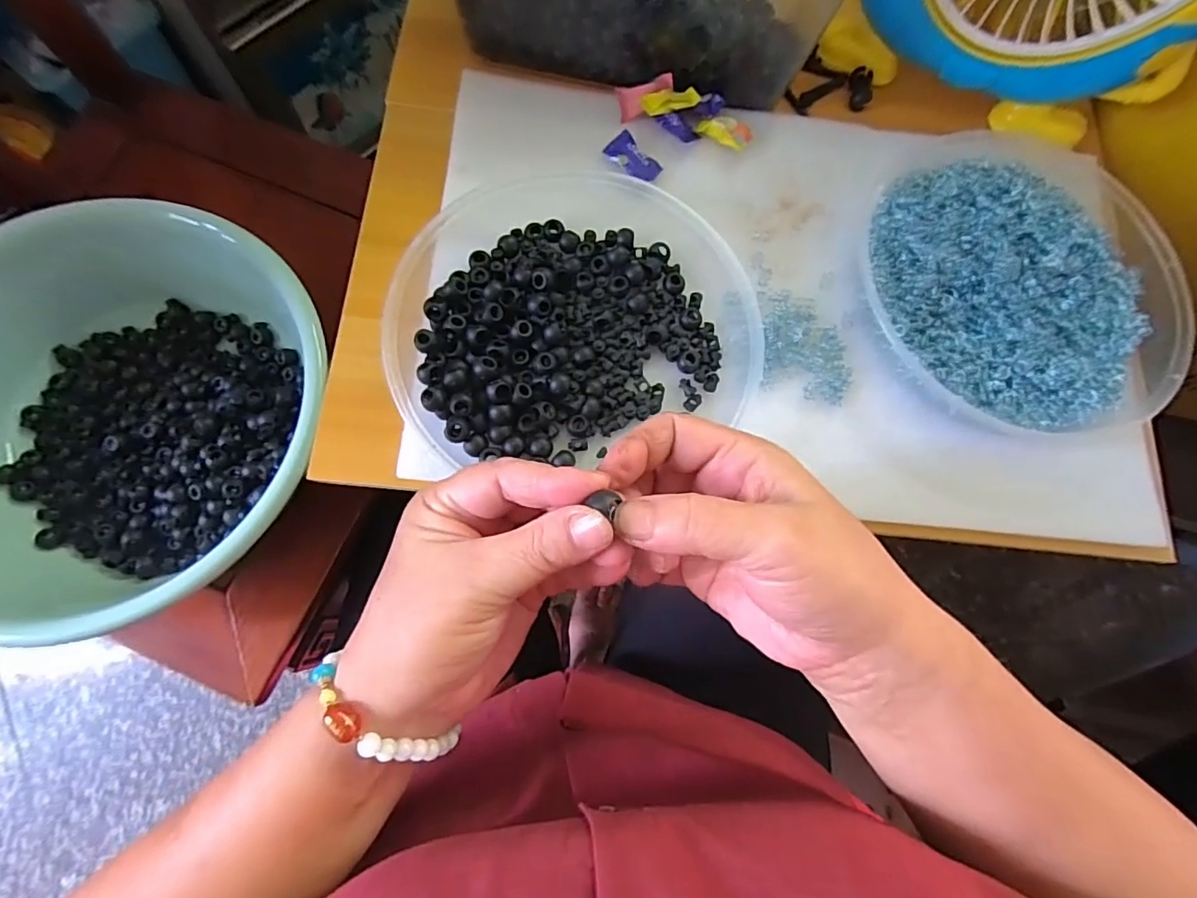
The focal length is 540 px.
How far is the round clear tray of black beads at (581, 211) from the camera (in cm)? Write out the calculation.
Edge pixels: (380, 320), (762, 320)
Real size ≈ 25.8 cm
Apparent size = 762 − 380 = 382 px
Depth = focal length × real size ÷ apparent size = 540 × 25.8 ÷ 382 = 36.5 cm
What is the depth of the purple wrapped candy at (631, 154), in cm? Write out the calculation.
Edge pixels: (613, 138), (652, 181)
Real size ≈ 4.4 cm
Apparent size = √((652 − 613)² + (181 − 138)²) = 58 px
Depth = focal length × real size ÷ apparent size = 540 × 4.4 ÷ 58 = 41.0 cm
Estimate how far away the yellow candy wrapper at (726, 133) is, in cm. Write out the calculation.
Edge pixels: (699, 121), (750, 141)
Real size ≈ 4.3 cm
Apparent size = √((750 − 699)² + (141 − 121)²) = 55 px
Depth = focal length × real size ÷ apparent size = 540 × 4.3 ÷ 55 = 42.2 cm
